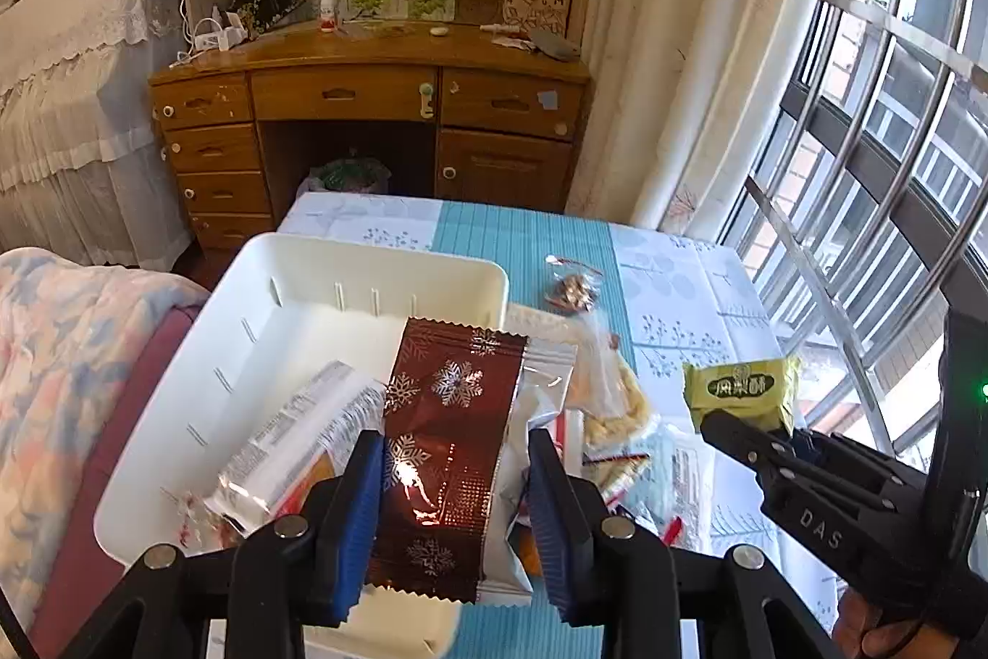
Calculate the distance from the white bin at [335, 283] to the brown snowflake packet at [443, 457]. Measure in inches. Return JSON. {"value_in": 13.7}
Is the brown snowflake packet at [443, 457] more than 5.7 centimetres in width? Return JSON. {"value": false}
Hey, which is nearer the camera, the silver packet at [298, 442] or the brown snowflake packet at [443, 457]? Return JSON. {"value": "brown snowflake packet"}
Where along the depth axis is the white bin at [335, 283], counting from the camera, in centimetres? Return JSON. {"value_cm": 42.9}
